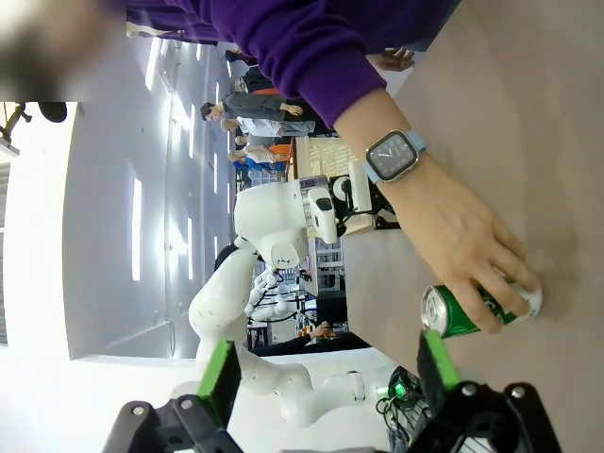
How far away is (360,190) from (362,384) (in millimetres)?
649

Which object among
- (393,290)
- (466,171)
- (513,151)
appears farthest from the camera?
(393,290)

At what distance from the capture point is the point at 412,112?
66.4 cm

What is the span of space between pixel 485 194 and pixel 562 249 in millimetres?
166

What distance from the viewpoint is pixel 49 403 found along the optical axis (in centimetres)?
145.6

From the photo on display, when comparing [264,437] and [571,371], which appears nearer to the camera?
[571,371]

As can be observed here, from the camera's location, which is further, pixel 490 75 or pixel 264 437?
pixel 264 437

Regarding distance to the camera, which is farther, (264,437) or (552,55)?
(264,437)

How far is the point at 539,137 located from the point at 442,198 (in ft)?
0.454

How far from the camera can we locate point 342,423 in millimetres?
1363

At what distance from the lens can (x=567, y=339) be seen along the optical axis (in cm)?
25.4

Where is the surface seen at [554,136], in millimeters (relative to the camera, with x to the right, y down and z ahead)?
(260, -100, 260)

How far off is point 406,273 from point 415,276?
5.1 cm

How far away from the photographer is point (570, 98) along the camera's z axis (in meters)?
0.224

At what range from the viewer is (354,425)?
1.359 meters

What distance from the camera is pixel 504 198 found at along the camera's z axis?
374 millimetres

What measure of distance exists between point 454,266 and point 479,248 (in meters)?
0.030

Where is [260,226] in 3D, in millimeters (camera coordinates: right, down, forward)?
(-52, -16, 555)

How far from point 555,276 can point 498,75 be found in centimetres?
24.9

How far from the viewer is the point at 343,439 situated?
4.435 ft

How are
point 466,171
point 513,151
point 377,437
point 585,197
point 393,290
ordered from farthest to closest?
point 377,437 → point 393,290 → point 466,171 → point 513,151 → point 585,197

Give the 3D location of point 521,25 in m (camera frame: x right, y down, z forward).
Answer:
(0.251, -0.232, 0.264)

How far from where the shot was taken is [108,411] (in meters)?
1.425
